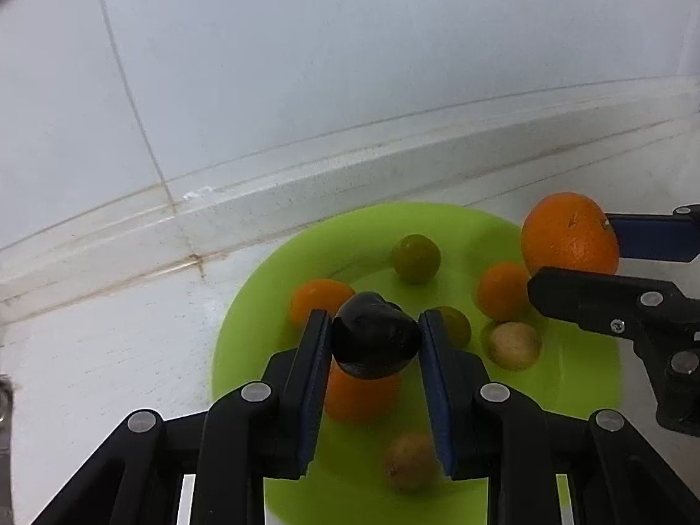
Query: depth of the orange at 571,236
Result: The camera is 12.0 cm from the orange at 571,236.
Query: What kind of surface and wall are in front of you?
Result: There is a white surface meeting a pale wall, with brownish stains along the joint.
Query: is the small dark fruit at 376,341 thinner than 1 cm across
Write 1 for yes and 0 for no.
Result: 0
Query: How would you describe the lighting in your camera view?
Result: Fairly dim and even
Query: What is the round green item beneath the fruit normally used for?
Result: It is a plate, normally used for holding or serving food.
